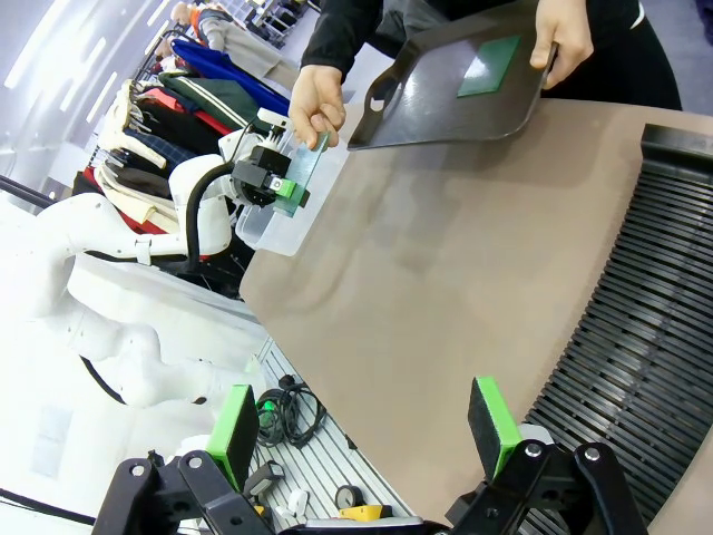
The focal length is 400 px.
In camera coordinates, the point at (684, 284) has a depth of 29 cm.
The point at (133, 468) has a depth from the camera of 8 cm.
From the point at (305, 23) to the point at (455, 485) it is 480 cm.
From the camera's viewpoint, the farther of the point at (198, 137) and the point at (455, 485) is the point at (198, 137).
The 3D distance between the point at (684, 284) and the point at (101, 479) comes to 200 cm.
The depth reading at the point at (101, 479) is 136 cm.
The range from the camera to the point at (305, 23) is 399 cm.
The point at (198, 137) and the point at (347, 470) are 156 cm apart.
